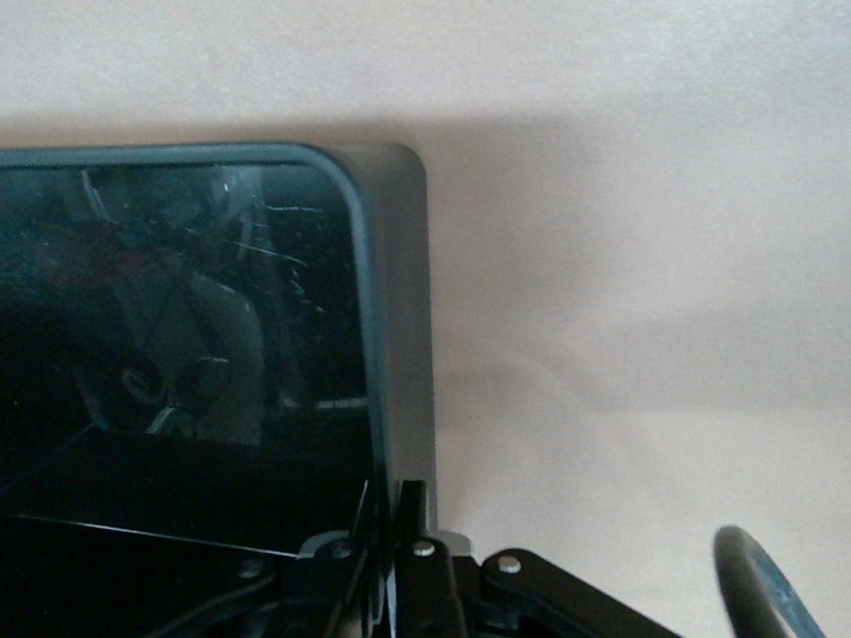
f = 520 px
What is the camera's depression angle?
approx. 64°
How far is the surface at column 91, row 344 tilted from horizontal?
approx. 2°
